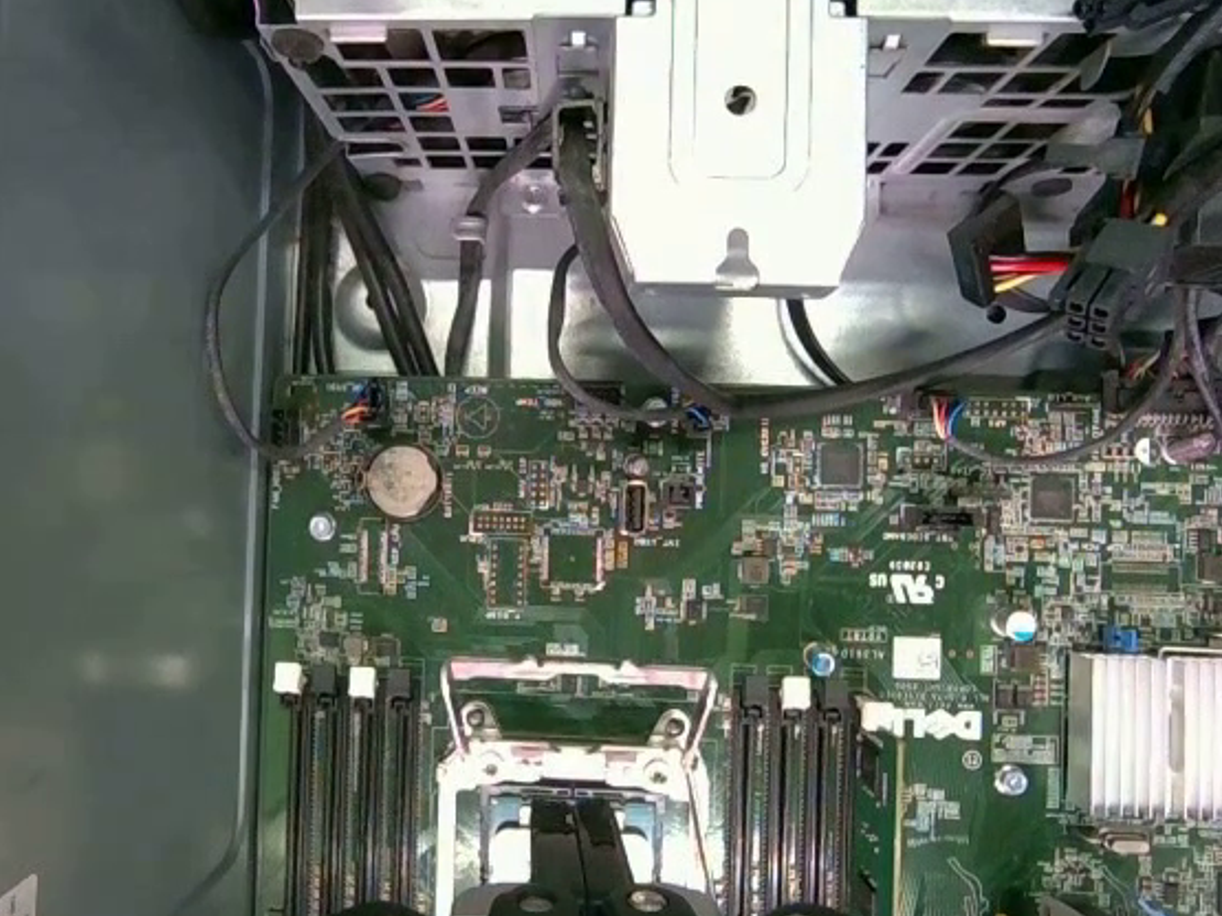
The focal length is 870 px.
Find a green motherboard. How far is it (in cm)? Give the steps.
Location: (798, 637)
Edges: (264, 656), (1072, 693)
Span in pixels = √((1072 - 264)² + (693 - 656)²) = 809 px
Real span ≈ 22.7 cm
Depth = focal length · real span / span in pixels = 870 · 22.7 / 809 = 24.4 cm
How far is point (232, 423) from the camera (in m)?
0.219
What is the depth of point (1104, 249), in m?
0.158
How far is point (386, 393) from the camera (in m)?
0.252
